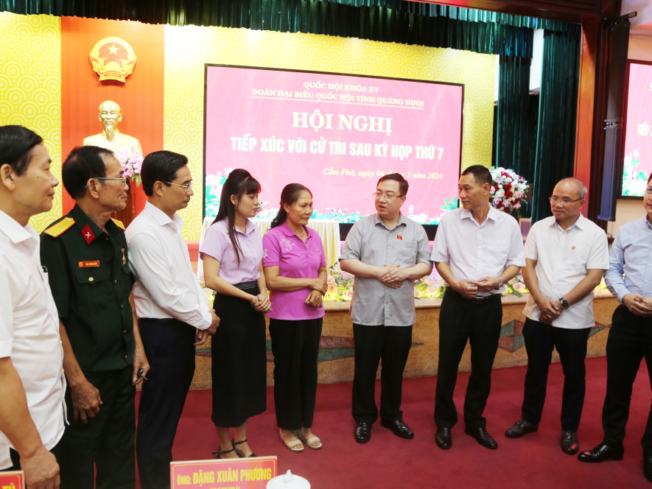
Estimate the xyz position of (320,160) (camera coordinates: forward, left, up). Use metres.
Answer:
(6.82, 0.09, 1.21)

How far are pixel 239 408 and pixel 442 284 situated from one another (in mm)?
2347

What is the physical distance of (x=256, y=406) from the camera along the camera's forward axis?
2367mm

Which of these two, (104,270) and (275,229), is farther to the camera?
(275,229)

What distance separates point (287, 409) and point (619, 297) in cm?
181

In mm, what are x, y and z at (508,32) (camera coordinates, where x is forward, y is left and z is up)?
(7333, -2764, 3212)

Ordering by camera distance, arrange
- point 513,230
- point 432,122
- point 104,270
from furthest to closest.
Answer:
1. point 432,122
2. point 513,230
3. point 104,270

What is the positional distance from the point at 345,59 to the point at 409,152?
5.35ft

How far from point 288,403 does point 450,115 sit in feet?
19.4

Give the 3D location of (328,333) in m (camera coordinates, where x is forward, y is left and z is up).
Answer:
(3.46, -0.01, -0.65)

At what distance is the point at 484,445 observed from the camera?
8.74 ft

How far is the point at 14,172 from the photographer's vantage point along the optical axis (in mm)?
1063

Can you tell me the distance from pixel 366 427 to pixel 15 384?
2.08 metres

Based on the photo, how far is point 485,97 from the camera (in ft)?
24.9

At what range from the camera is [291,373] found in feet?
8.22

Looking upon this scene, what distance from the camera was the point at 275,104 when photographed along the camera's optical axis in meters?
6.58

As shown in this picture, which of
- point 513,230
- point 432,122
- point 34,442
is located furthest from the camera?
point 432,122

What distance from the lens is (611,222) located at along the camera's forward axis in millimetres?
6116

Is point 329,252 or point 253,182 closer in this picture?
point 253,182

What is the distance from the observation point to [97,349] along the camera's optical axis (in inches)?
58.0

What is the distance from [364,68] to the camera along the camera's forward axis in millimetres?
6875

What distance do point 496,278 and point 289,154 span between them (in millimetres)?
4569

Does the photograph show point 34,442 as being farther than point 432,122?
No
